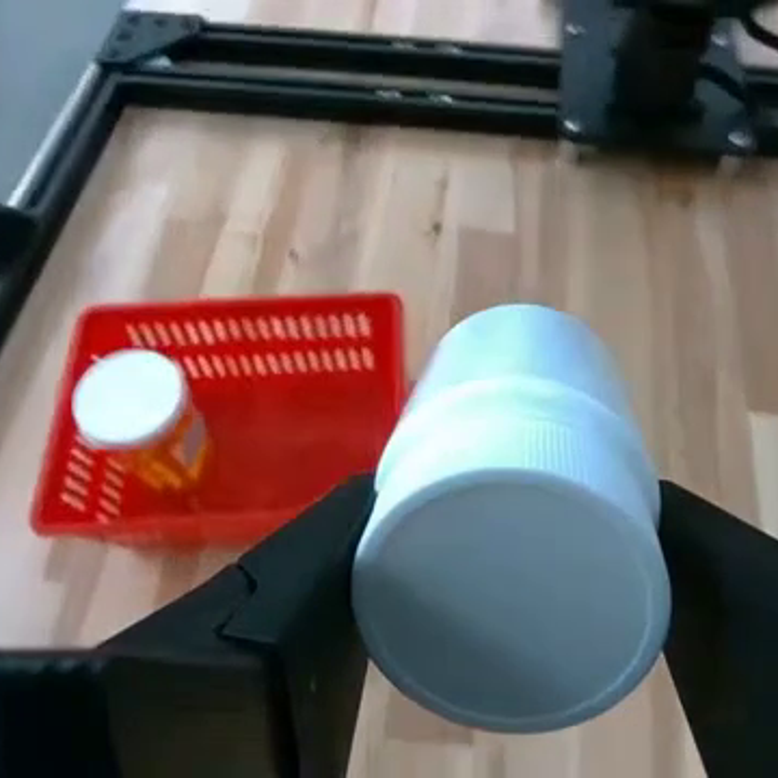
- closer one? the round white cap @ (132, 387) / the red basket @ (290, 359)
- That would be the round white cap.
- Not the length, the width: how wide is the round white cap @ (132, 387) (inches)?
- About 1.8 inches across.
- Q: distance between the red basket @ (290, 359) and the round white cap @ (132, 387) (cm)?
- ~8.6 centimetres
